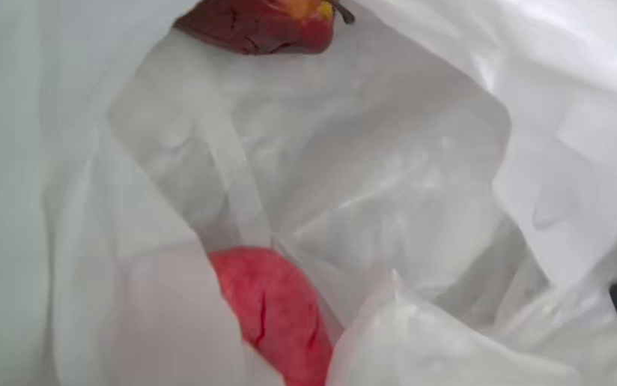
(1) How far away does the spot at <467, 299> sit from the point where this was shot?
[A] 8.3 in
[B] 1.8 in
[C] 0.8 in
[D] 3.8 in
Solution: [A]
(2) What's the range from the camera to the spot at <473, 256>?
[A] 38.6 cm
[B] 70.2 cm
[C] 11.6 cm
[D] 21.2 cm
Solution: [D]
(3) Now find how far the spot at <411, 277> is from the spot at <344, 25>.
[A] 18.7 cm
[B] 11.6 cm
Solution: [B]
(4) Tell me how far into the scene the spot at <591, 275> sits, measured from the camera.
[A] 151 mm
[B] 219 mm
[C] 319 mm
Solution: [A]
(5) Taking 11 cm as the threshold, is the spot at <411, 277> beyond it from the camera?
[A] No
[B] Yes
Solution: [B]
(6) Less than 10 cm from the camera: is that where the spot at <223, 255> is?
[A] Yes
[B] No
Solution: [B]
